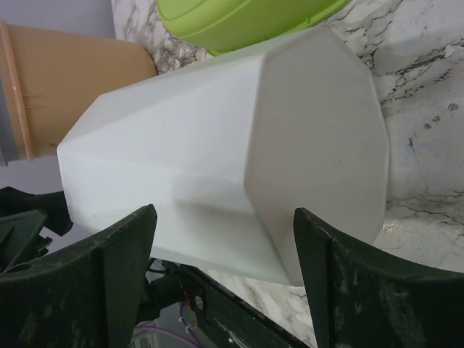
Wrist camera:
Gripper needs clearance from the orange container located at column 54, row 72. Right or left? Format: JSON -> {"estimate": "right"}
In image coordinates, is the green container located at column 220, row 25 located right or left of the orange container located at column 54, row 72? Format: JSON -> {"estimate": "right"}
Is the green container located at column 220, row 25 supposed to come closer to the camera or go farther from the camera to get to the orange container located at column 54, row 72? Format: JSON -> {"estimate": "farther"}
